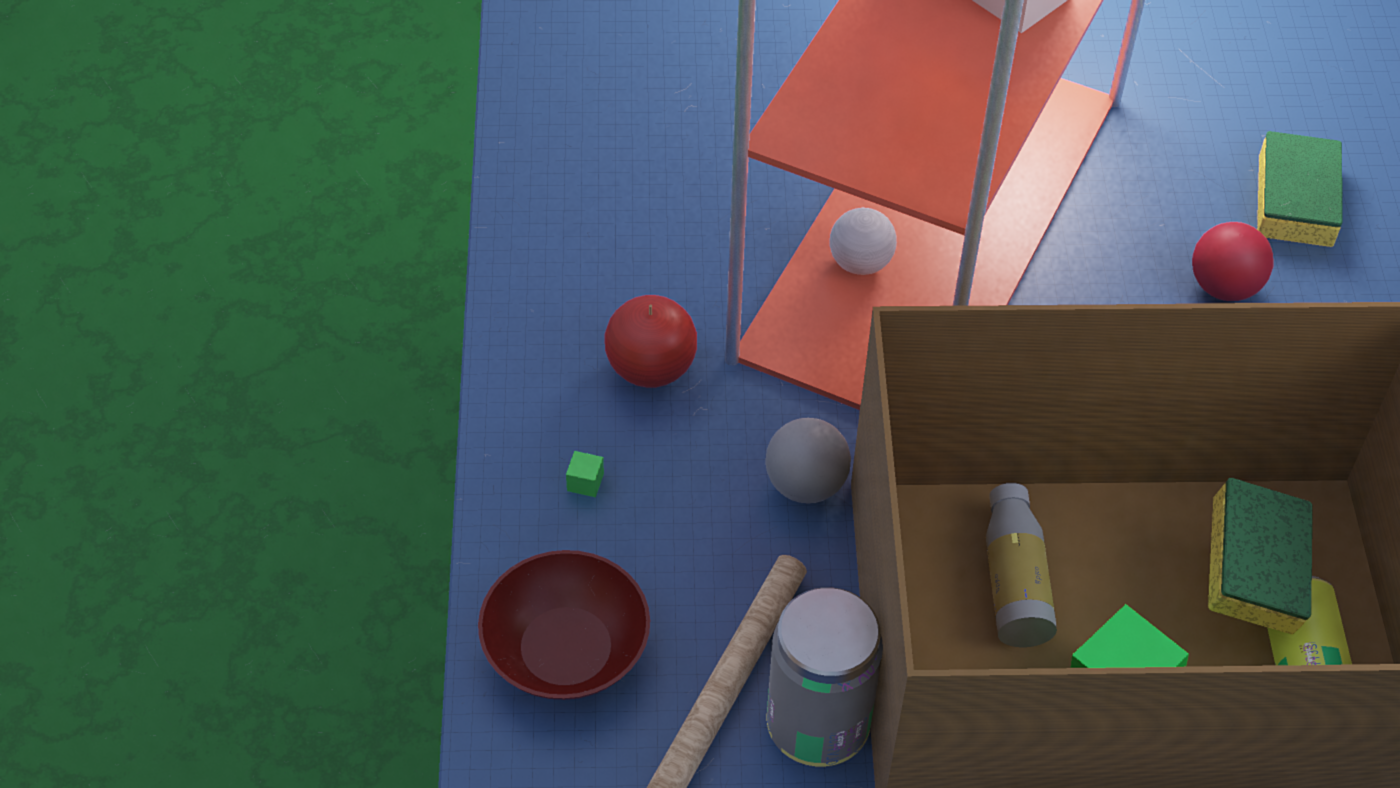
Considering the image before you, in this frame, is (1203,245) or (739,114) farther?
(1203,245)

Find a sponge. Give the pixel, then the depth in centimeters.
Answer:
(1261,556), 152.1 centimeters

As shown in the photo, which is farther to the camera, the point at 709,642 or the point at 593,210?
the point at 593,210

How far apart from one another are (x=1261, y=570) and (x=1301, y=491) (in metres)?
0.172

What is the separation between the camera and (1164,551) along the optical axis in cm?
162.6

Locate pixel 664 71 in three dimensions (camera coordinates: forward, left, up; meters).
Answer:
(1.944, 0.033, 0.299)

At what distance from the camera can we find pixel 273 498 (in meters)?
2.399

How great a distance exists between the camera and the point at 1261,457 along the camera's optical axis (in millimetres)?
1641

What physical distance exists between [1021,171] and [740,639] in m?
0.556

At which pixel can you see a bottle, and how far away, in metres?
(1019, 570), 1.562 metres

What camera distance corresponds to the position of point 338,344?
2.536 meters

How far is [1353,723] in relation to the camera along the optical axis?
4.496ft

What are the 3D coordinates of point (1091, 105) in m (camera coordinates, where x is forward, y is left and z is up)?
(1.914, -0.358, 0.264)

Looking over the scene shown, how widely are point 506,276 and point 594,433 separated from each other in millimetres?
184

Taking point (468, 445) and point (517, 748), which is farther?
point (468, 445)

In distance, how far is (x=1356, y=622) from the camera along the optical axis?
5.214 ft

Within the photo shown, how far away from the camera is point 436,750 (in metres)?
2.207

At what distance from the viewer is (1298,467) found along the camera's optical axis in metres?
1.653

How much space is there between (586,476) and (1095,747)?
1.514ft
